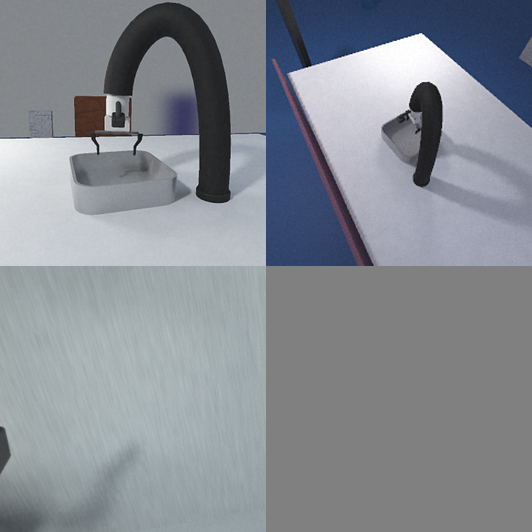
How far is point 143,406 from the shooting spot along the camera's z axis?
22.1cm

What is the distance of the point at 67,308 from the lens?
7.68 inches

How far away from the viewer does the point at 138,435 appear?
0.232 meters

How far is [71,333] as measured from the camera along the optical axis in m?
0.202

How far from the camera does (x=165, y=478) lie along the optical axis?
247 millimetres

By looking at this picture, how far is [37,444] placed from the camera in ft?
0.781

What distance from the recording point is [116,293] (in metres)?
0.190
